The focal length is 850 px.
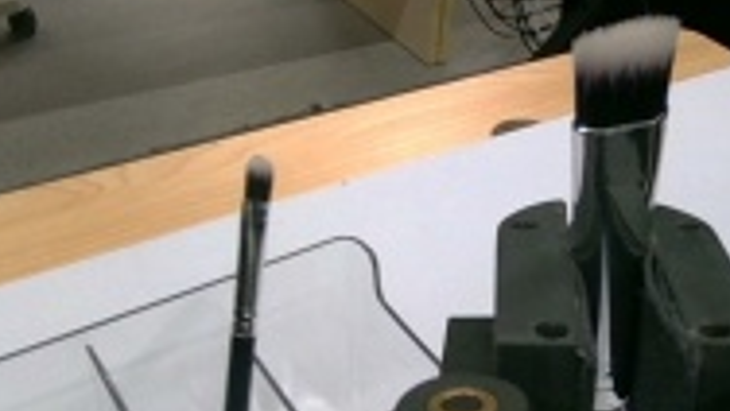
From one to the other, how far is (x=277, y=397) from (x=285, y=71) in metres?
1.62

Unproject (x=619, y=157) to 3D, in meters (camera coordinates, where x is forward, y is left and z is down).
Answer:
(0.084, -0.026, -0.005)

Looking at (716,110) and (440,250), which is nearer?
(440,250)

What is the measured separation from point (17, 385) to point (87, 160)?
137.5 cm

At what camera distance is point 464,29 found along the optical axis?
1928 millimetres

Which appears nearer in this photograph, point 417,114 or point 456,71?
point 417,114

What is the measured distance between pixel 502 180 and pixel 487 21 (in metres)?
1.58

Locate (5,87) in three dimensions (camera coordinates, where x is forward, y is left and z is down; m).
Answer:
(1.729, 0.661, -0.222)

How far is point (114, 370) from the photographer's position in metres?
0.25

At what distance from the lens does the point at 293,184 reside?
0.50 meters

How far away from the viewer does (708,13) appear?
1509 mm

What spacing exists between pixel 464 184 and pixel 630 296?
38.8 cm

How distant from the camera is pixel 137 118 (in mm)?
1670

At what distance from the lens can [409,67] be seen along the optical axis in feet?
6.17

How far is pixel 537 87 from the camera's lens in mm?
611

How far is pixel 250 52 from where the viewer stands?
189.3 centimetres

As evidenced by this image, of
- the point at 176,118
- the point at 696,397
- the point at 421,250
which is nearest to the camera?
the point at 696,397
